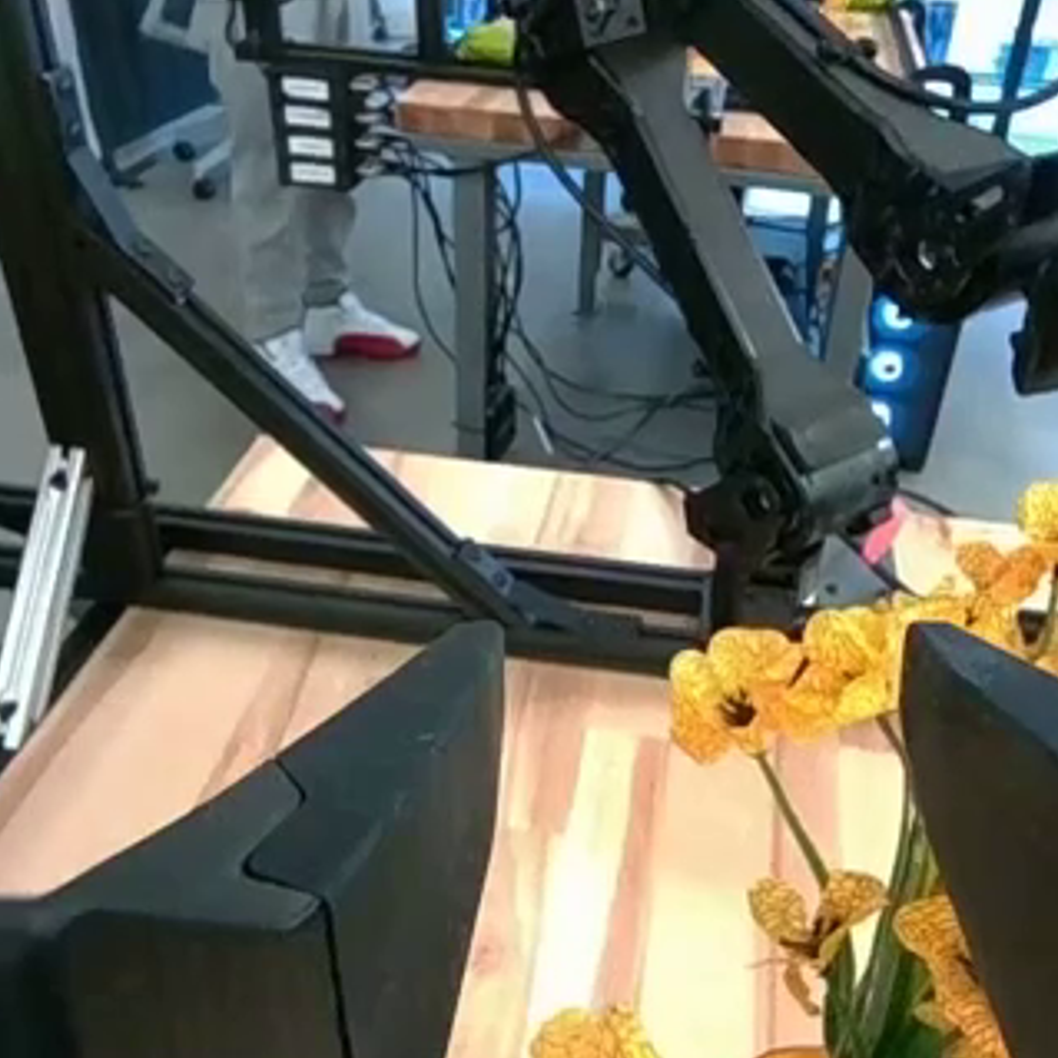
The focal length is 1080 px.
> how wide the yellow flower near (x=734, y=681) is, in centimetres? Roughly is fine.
~2 cm.
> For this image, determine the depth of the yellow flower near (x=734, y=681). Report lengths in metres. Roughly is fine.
~0.22 m.
